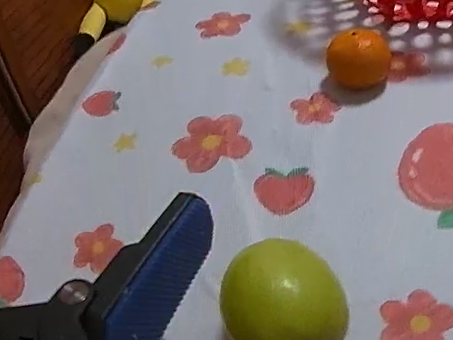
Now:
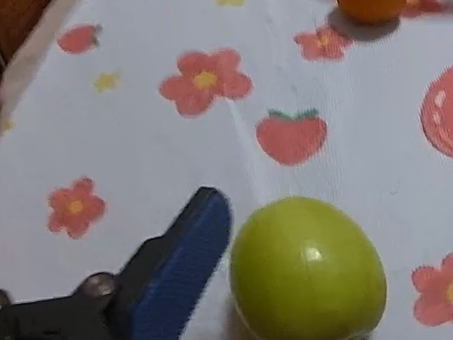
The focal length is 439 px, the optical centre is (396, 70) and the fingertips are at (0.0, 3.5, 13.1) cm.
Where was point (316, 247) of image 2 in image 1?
[285, 276]
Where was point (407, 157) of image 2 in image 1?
[383, 207]
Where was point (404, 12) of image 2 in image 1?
[391, 76]
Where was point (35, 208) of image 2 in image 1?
[63, 247]
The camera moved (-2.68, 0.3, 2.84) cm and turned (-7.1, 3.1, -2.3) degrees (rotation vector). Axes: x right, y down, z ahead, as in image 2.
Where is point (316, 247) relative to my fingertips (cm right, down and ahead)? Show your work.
Same point in image 1: (285, 276)
Lens distortion: too large to triangulate
Depth: about 11.9 cm
Right of the camera: about -2.4 cm
Down from the camera: about 5.2 cm
Offset = (right, down, depth) - fingertips = (-2.4, 5.2, 11.9) - (0.0, 3.5, 13.1) = (-2.4, 1.7, -1.2) cm
Would closing now pinch that exact spot? maybe
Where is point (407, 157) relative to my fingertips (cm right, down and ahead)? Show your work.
Same point in image 1: (383, 207)
Lens distortion: small
With the camera's turn undone = (383, 207) rotated by (7.1, -3.1, 2.3) degrees = (356, 149)
Disparity in x = 356 - 407 = -51 px
Pixels from centre = 356 - 396 = -40 px
Depth = (focal length * move right - pixels from centre * move ahead) / disparity = (439 * (-2.68) - (-40) * 2.84) / (-51) = (-1176.52 - (-113.6)) / (-51) = -1062.92 / (-51) = 20.8 cm
Right of the camera = (x - centre x) * depth / focal length = (407 - 396) * 20.8 / 439 = 0.5 cm
Down from the camera = (y - centre y) * depth / focal length = (157 - 70) * 20.8 / 439 = 4.1 cm
Offset = (right, down, depth) - fingertips = (0.5, 4.1, 20.8) - (0.0, 3.5, 13.1) = (0.5, 0.6, 7.7) cm
Would closing now pinch that exact spot? no
